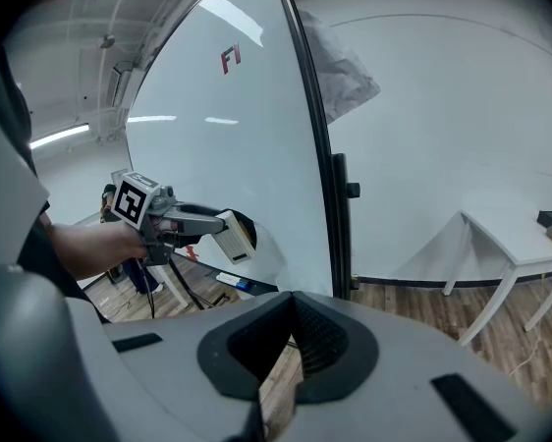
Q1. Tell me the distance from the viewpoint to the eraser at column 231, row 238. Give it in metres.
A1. About 0.275 metres

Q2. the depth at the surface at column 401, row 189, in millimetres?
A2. About 813 millimetres

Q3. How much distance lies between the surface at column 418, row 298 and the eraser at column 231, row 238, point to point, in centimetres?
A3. About 158.2 centimetres

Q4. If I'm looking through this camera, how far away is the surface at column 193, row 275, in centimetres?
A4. About 211.3 centimetres

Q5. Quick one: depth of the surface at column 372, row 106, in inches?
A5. About 27.5 inches

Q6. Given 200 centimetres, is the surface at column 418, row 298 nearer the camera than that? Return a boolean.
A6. True

